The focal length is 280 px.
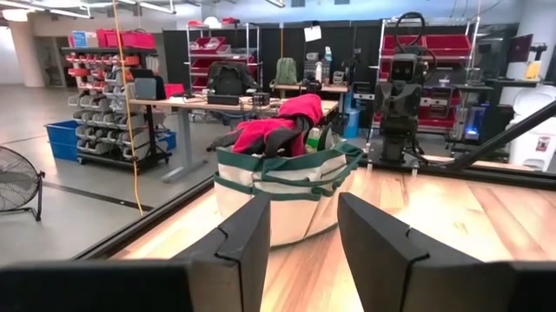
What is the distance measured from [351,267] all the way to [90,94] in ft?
11.380

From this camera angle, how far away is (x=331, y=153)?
1.204 feet

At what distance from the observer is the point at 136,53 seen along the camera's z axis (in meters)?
2.624

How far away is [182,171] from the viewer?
9.441 ft

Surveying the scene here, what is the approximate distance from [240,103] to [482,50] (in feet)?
11.124

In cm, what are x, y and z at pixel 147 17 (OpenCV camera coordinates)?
(-233.2, -247.2, 488.3)

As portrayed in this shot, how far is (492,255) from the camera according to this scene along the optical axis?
0.394 meters

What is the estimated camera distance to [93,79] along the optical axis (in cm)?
276.8

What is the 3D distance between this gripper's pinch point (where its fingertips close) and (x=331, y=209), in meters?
0.332

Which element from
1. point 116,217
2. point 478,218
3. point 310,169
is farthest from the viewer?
point 116,217

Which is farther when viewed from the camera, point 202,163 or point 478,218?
point 202,163

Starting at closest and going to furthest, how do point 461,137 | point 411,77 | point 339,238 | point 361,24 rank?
point 339,238 < point 411,77 < point 461,137 < point 361,24

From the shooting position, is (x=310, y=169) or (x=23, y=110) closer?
(x=310, y=169)

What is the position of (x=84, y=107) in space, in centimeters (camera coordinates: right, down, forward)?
(-200.8, -52.1, 285.9)

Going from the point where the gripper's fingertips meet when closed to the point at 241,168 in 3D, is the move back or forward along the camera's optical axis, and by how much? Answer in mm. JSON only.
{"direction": "forward", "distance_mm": 250}

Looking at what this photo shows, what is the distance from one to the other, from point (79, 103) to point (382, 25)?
3.986m

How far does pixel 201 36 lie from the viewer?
16.027ft

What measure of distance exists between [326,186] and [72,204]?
259.2 cm

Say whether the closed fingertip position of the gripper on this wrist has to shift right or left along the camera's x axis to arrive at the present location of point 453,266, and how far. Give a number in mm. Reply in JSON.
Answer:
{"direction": "right", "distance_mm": 18}

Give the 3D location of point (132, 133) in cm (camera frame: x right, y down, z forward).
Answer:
(-142.5, -23.7, 269.6)

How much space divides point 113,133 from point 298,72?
2964 millimetres

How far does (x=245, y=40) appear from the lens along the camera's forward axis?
189.41 inches

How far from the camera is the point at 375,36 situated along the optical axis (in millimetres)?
4212

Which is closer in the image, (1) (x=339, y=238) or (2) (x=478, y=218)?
(1) (x=339, y=238)

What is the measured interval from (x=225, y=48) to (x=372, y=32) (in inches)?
94.05

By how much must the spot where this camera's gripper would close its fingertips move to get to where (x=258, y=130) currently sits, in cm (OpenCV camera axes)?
(-3.8, -5.5, 25.1)

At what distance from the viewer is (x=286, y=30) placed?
4706mm
